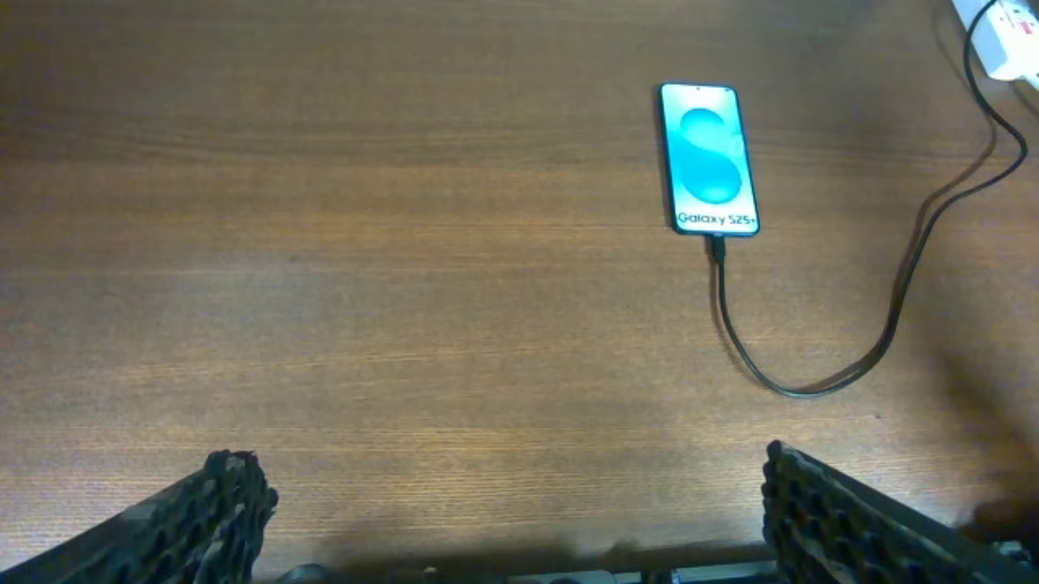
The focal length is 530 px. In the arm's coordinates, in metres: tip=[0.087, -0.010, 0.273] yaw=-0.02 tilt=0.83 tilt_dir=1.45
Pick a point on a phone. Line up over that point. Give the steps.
Phone: pixel (705, 143)
Spot straight below the gripper: (474, 493)
Gap right in the image ~ 0.198 m
Gap up in the image ~ 0.298 m
Image right, in the arm's axes = (cos(yaw), sin(yaw)) = (cos(-0.02), sin(-0.02)) = (1.000, -0.020)
Image up, in the arm's axes = (-sin(yaw), cos(yaw)) = (0.020, 1.000)
Move = gap right * image right + gap up * image up = 0.198 * (1.000, -0.020) + 0.298 * (0.020, 1.000) = (0.204, 0.294) m
Target = tip + move = (0.087, -0.010) + (0.204, 0.294) = (0.291, 0.284) m
Distance to move = sqrt(0.204**2 + 0.294**2) = 0.358 m
Lined up before the move (within 0.02 m)? 0.358 >= 0.02, so no
